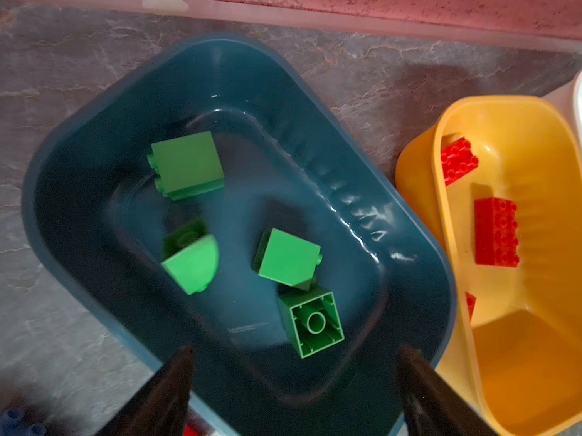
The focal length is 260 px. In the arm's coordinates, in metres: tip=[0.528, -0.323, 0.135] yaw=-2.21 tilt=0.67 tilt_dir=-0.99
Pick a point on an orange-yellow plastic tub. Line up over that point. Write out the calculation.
Orange-yellow plastic tub: at (552, 363)
Where the gripper would land: (252, 306)
Gap right in the picture: about 0.280 m
Gap up in the picture: about -0.057 m
Picture right, in the arm's axes = (cos(yaw), sin(yaw)) = (cos(-2.21), sin(-2.21)) = (-0.597, -0.803)
Picture up, in the arm's axes = (-sin(yaw), cos(yaw)) = (0.803, -0.597)
Move = gap right * picture right + gap up * picture up = 0.280 * (-0.597, -0.803) + (-0.057) * (0.803, -0.597) = (-0.213, -0.191) m
New position = tip + move = (0.528, -0.323) + (-0.213, -0.191) = (0.315, -0.514) m
Distance to move = sqrt((-0.213)^2 + (-0.191)^2) = 0.286 m
Lined up before the move (within 0.02 m)? 0.286 >= 0.02, so no
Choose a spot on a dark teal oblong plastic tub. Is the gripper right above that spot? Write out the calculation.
Dark teal oblong plastic tub: at (58, 207)
Where the gripper would land: (252, 306)
Gap right in the picture: about -0.107 m
Gap up in the picture: about 0.060 m
Picture right, in the arm's axes = (cos(yaw), sin(yaw)) = (cos(-2.21), sin(-2.21)) = (-0.597, -0.803)
Picture up, in the arm's axes = (-sin(yaw), cos(yaw)) = (0.803, -0.597)
Move = gap right * picture right + gap up * picture up = -0.107 * (-0.597, -0.803) + 0.060 * (0.803, -0.597) = (0.112, 0.050) m
New position = tip + move = (0.528, -0.323) + (0.112, 0.050) = (0.640, -0.273) m
Distance to move = sqrt(0.112^2 + 0.050^2) = 0.123 m
Lined up (within 0.02 m)? 0.123 >= 0.02, so no
